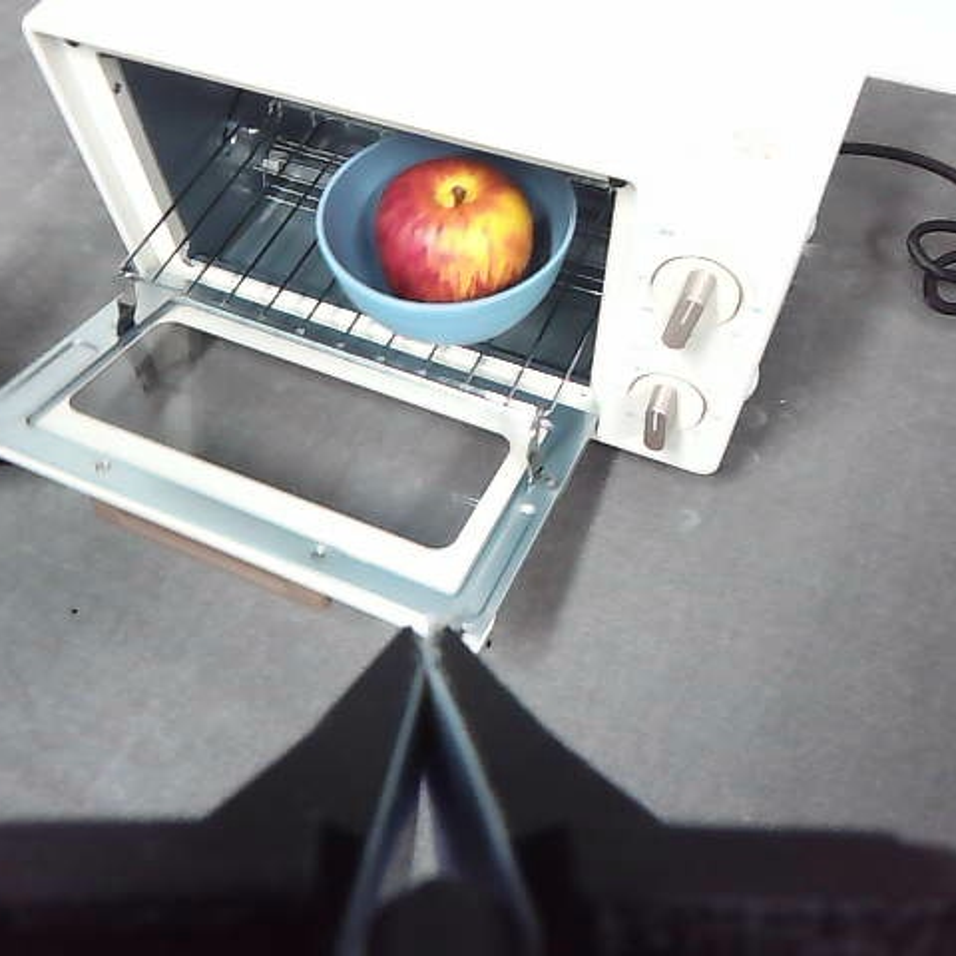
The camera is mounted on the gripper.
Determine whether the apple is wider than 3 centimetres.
Yes

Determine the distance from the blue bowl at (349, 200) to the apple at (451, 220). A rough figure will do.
Approx. 6 centimetres

